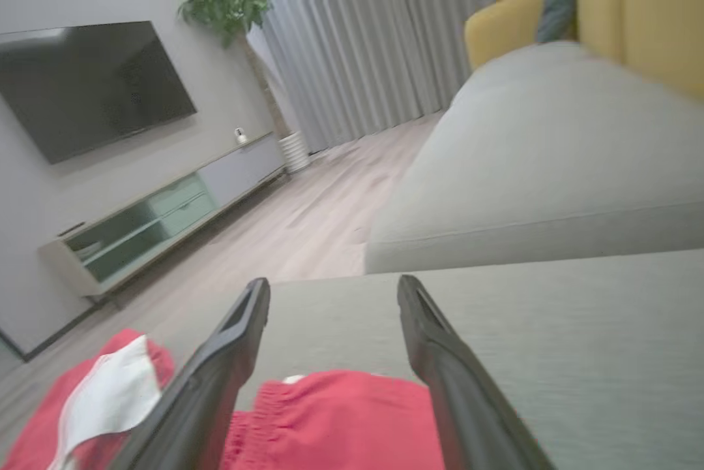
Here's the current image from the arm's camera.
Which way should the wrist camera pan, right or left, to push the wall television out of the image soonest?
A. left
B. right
B
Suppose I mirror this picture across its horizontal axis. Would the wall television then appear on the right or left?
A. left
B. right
A
